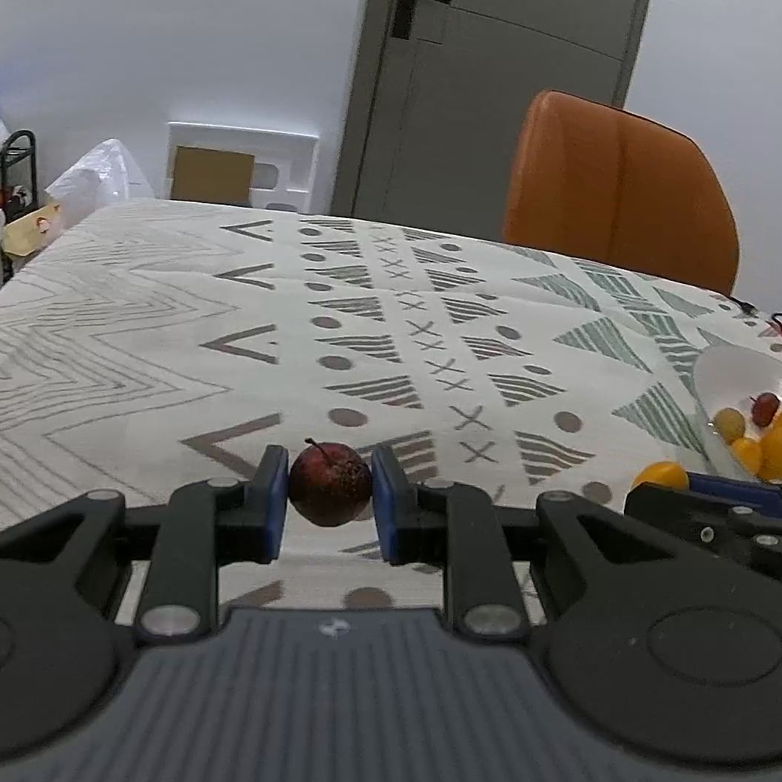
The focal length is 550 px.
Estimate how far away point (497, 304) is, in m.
0.389
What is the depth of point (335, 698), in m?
0.047
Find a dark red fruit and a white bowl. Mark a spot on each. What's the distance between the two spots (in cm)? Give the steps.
Dark red fruit: at (327, 477), depth ≈ 13.0 cm
White bowl: at (729, 373), depth ≈ 31.6 cm
Difference across the image ≈ 28.2 cm
Depth difference = 31.6 - 13.0 = 18.6 cm
Straight-line distance = √(difference across the image² + depth difference²) = √(28.2² + 18.6²) = 33.8 cm
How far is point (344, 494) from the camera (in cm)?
12.9
